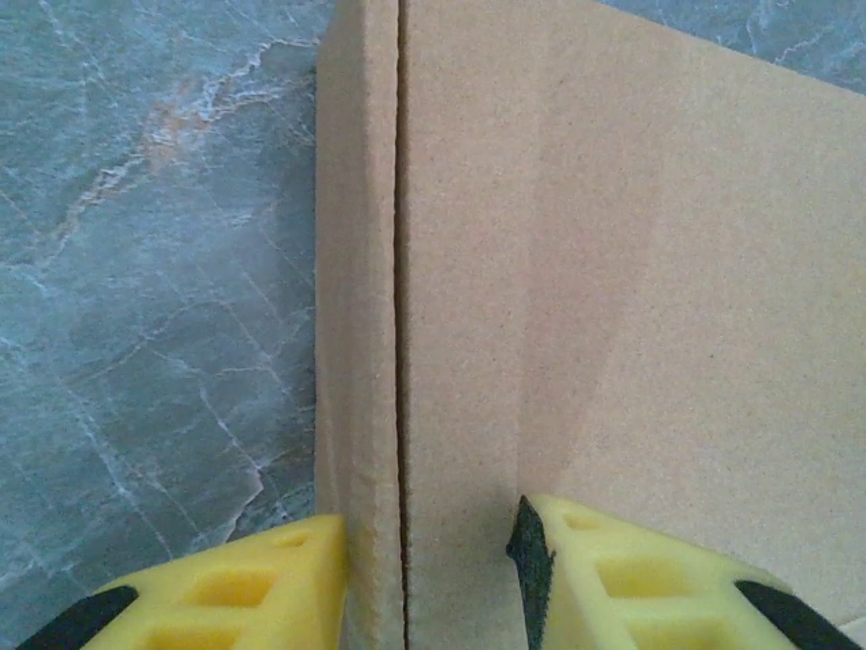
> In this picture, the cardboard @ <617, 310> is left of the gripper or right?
Right.
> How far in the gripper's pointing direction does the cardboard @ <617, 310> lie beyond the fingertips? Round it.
4 cm.
